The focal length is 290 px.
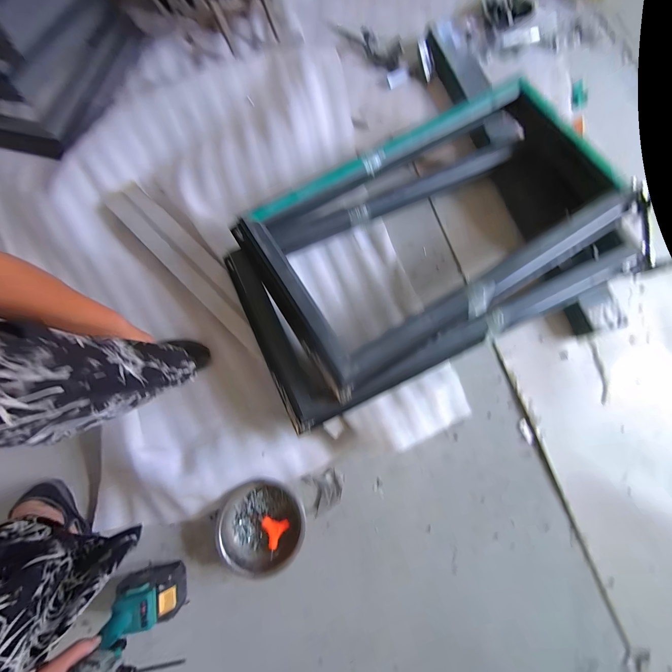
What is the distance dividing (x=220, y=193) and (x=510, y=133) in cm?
89.6

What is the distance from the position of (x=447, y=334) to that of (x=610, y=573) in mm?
673

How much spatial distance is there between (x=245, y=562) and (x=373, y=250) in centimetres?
81.8

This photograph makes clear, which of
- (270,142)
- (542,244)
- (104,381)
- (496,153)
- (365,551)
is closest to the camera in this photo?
(104,381)

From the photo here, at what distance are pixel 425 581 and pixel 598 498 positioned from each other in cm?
46.6

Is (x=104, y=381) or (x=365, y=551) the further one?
(x=365, y=551)

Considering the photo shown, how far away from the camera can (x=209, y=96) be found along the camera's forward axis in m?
0.798

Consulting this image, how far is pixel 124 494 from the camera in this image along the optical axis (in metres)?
0.613

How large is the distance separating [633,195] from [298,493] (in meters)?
1.078

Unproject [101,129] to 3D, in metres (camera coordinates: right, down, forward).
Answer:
(-0.659, -0.580, 0.804)

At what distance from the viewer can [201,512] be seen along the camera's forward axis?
0.644 m

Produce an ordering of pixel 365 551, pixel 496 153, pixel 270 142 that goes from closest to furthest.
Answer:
pixel 365 551 → pixel 496 153 → pixel 270 142

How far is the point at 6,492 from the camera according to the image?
652 millimetres

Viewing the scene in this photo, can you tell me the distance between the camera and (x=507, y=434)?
720mm

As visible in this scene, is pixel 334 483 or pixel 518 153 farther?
pixel 518 153

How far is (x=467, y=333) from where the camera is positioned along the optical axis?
0.661 m

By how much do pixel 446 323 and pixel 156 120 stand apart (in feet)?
3.188

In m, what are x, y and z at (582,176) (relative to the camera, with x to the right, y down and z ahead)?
(0.637, -0.412, 0.738)

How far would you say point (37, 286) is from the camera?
0.339 metres

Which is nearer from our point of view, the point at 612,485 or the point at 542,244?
the point at 542,244

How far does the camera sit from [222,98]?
0.806 meters

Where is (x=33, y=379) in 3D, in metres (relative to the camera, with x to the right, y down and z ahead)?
(-0.279, 0.040, 0.263)

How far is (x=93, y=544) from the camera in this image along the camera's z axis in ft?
1.643
